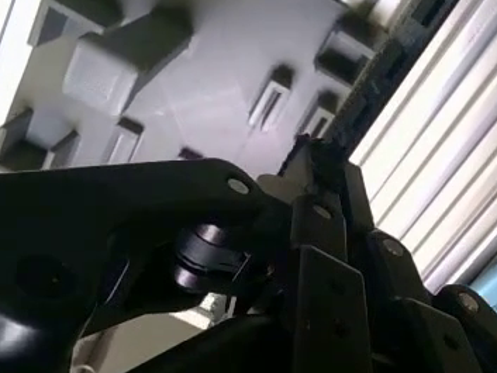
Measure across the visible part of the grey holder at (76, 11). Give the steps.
True size ≈ 5.1 cm
Edge pixels: (35, 20), (117, 4)
Apparent size = √((117 - 35)² + (20 - 4)²) = 84 px
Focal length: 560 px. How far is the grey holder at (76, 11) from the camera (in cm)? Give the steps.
Distance = focal length · true size / apparent size = 560 · 5.1 / 84 = 34.0 cm
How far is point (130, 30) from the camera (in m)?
0.292
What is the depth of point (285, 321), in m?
0.084
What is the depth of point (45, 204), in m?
0.082
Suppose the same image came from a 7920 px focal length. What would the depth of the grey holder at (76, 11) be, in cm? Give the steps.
Distance = focal length · true size / apparent size = 7920 · 5.1 / 84 = 480.9 cm
